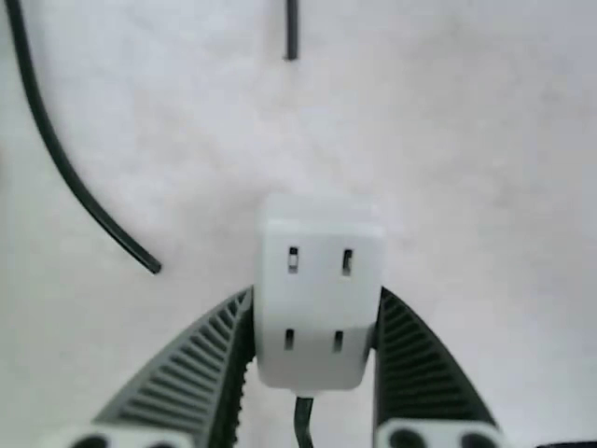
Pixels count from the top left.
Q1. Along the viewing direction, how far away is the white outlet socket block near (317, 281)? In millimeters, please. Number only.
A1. 105

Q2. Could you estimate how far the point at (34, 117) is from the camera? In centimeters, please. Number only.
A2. 12.7

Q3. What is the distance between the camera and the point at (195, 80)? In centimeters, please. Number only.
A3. 12.4

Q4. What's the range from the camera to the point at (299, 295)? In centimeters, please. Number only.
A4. 10.6

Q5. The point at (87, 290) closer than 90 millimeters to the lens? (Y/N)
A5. N

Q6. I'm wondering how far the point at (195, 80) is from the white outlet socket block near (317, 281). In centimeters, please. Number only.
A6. 6.9

